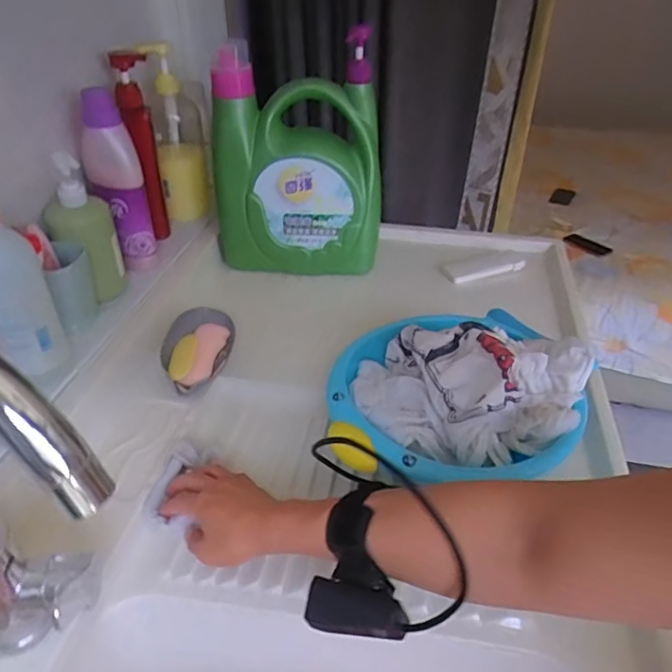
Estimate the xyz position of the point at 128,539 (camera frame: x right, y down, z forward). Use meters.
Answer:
(-0.194, 0.190, 0.500)

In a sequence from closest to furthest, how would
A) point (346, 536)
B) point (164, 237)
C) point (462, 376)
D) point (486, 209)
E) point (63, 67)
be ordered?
1. point (346, 536)
2. point (462, 376)
3. point (63, 67)
4. point (164, 237)
5. point (486, 209)

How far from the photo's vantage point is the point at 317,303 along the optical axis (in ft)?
2.964

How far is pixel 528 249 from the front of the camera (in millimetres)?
970

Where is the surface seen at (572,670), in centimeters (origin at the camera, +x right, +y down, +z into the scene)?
(18.7, 26.5, 42.5)

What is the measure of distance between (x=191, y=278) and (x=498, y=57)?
0.837 meters

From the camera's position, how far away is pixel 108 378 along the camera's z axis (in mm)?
645

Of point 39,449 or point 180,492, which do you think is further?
point 180,492

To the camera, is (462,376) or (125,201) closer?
(462,376)

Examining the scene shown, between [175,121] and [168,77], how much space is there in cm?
6.6

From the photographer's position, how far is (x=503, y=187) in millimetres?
1512

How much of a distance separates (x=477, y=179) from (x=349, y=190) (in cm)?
67.4

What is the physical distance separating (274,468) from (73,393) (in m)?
0.238

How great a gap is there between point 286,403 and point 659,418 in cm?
186.5

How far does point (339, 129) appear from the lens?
1.057 meters

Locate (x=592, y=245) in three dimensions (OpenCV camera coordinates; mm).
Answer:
(1050, -371, 2200)

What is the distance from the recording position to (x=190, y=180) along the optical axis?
892mm

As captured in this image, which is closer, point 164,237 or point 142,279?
point 142,279

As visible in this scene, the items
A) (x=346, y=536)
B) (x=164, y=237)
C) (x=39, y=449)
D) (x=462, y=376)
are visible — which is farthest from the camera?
(x=164, y=237)

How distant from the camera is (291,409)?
647 mm

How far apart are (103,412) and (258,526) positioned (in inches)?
10.99

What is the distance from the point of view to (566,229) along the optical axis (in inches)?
97.52

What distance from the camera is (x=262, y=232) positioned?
0.841 meters
